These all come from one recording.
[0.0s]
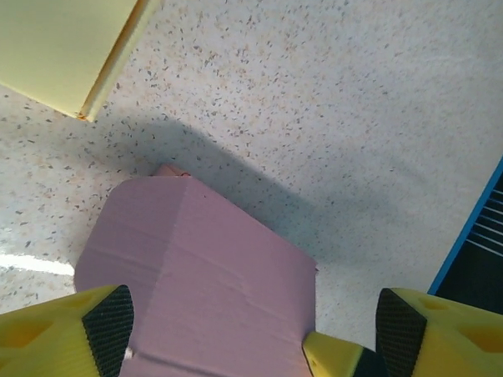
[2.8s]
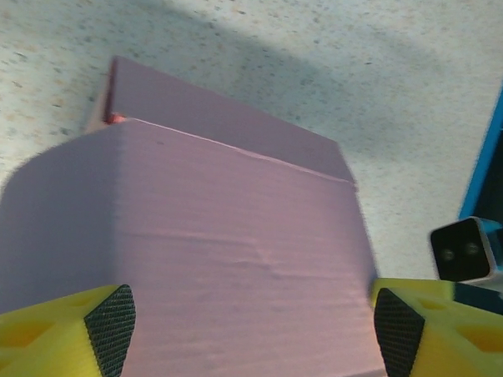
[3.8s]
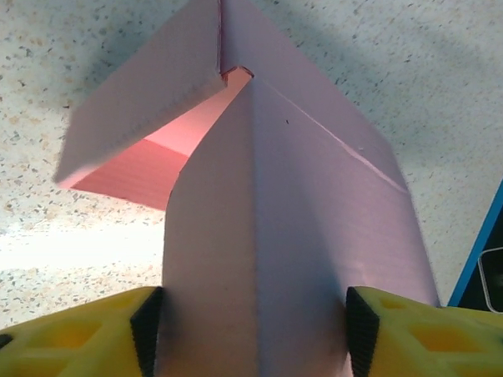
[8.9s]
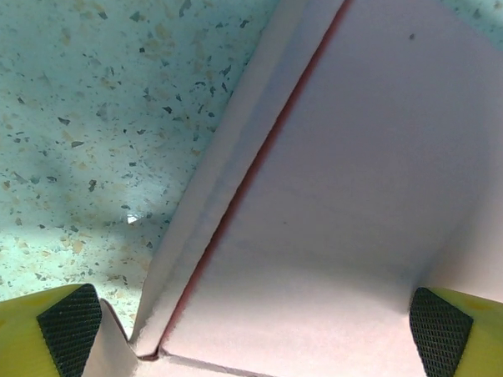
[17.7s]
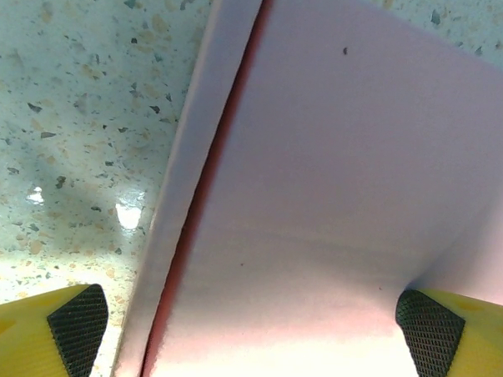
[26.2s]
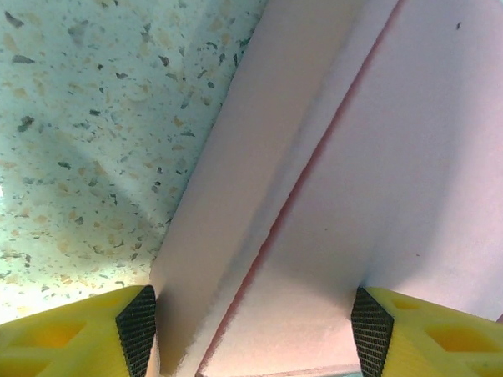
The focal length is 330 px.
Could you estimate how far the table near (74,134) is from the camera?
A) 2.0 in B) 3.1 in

B

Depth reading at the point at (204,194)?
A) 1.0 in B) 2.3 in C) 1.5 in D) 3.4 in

D

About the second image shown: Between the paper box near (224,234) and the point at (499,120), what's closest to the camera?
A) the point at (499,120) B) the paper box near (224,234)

B

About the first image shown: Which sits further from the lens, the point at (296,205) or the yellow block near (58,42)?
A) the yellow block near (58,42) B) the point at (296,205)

B

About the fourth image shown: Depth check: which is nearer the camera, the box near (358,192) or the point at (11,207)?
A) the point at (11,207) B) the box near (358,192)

B

